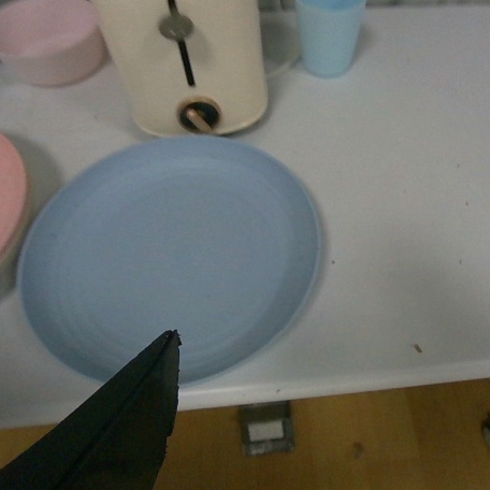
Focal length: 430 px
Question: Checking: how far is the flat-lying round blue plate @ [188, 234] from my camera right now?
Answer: Approximately 36.2 centimeters.

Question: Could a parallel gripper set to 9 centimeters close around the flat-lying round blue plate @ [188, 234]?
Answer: no

